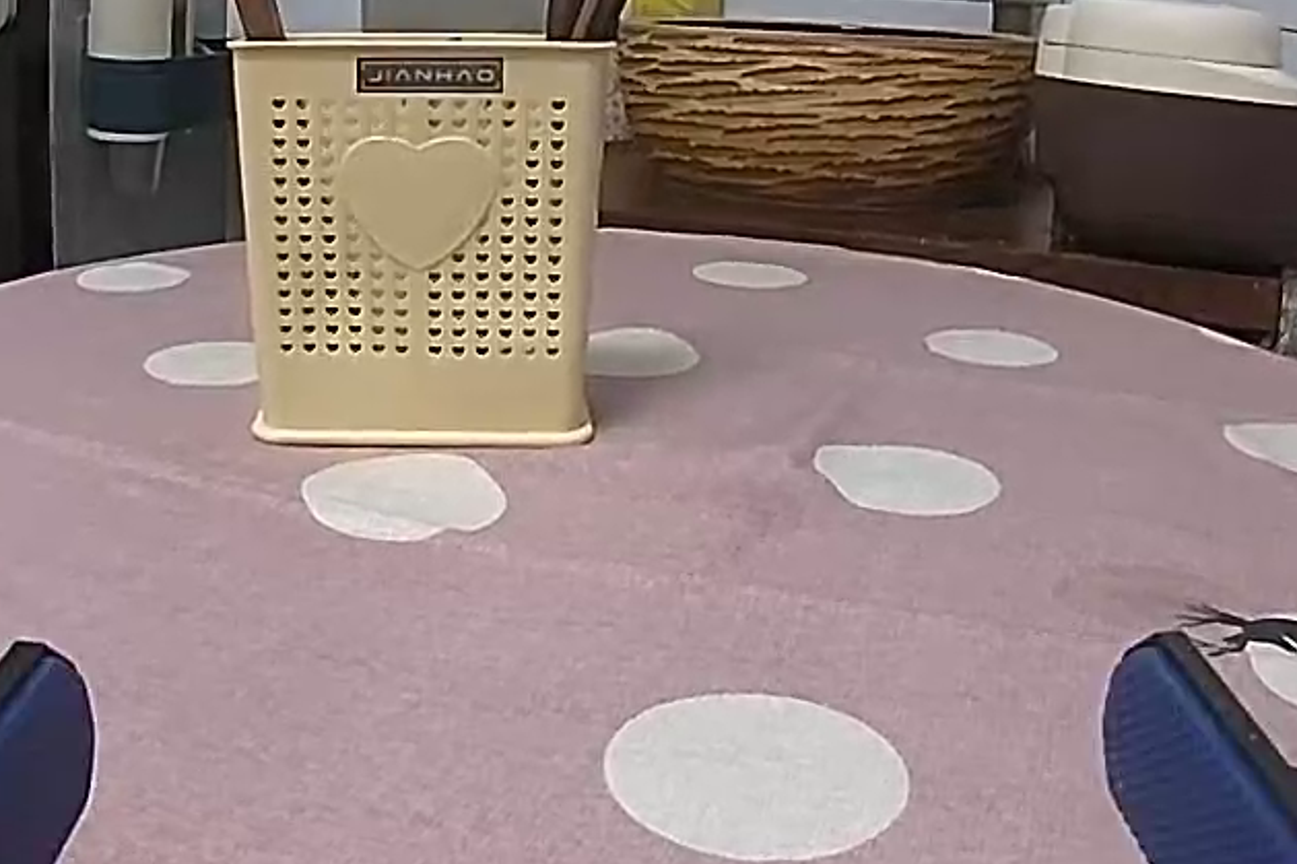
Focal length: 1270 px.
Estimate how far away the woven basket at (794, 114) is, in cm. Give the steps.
Physical size ≈ 13.7 cm
Edges: (819, 203), (828, 30)
Size in pixels = √((828 − 819)² + (203 − 30)²) = 173 px
Depth = focal length × physical size / size in pixels = 1270 × 13.7 / 173 = 100.6 cm
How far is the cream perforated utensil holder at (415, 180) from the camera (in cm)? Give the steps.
Physical size ≈ 13.0 cm
Edges: (248, 240), (592, 240)
Size in pixels = 592 − 248 = 344 px
Depth = focal length × physical size / size in pixels = 1270 × 13.0 / 344 = 48.0 cm
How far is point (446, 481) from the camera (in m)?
0.446
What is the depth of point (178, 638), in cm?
33.1
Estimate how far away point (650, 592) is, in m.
0.371
